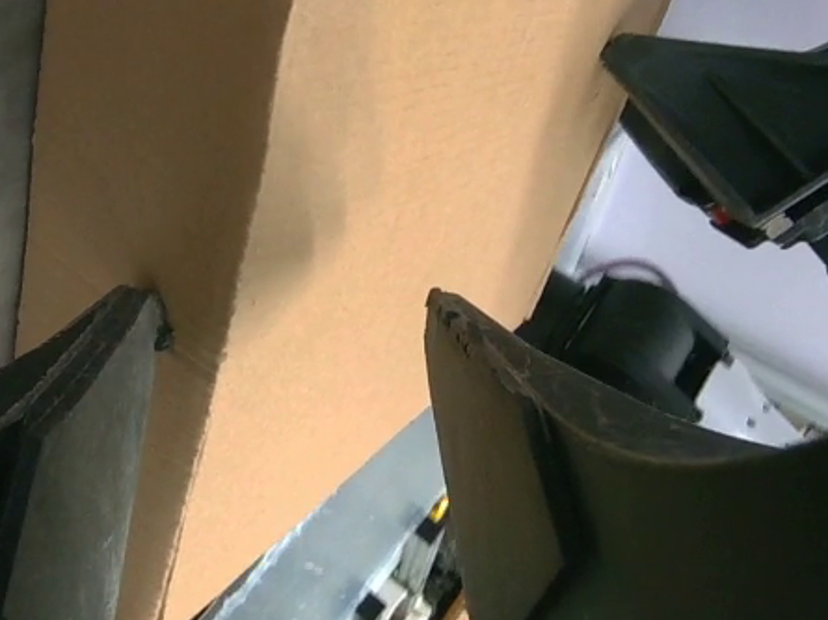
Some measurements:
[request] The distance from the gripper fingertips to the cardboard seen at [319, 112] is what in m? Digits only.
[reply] 0.040
